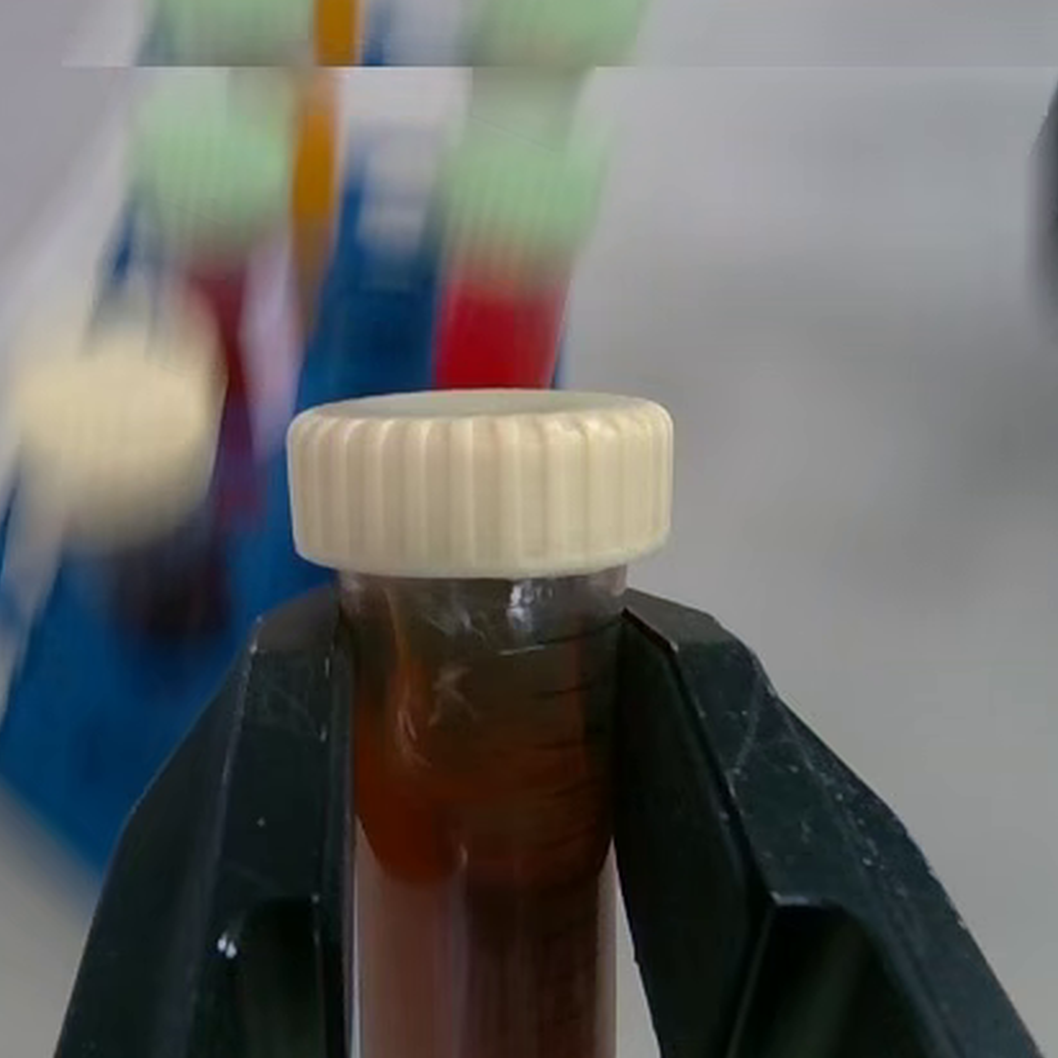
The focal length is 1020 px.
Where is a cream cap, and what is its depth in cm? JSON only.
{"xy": [427, 484], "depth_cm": 7.9}
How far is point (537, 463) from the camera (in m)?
0.078
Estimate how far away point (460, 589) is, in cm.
8.0
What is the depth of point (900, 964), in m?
0.057
